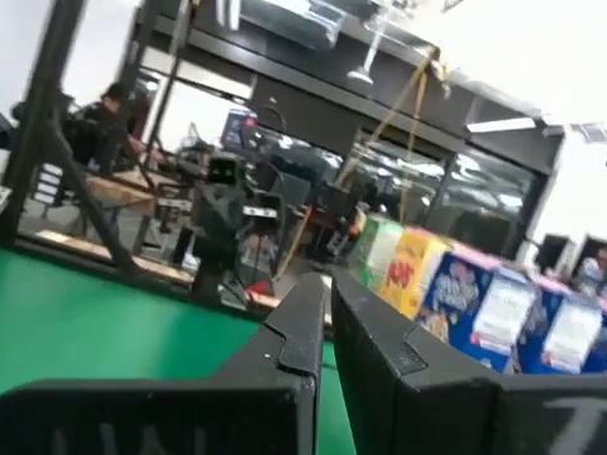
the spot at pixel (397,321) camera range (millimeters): 76
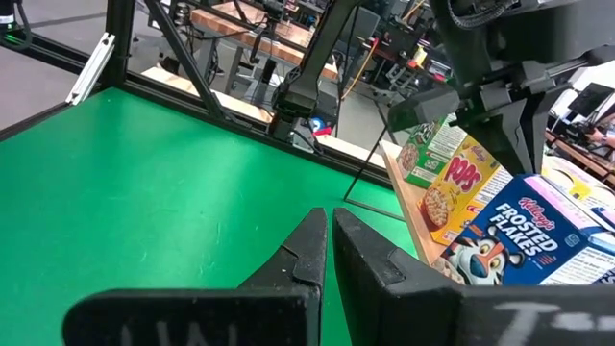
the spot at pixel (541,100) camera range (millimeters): 242
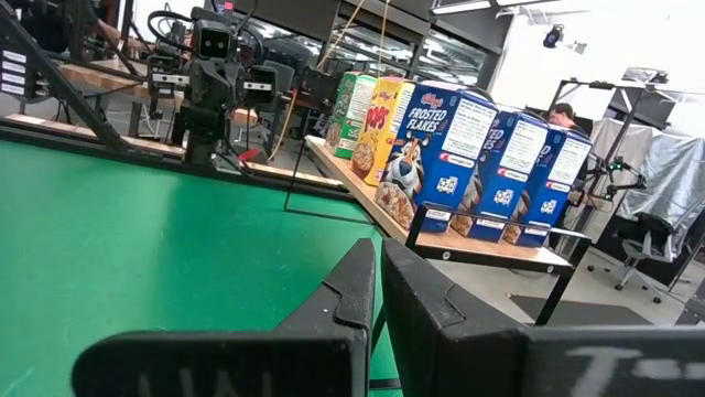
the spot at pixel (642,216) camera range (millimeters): 3561
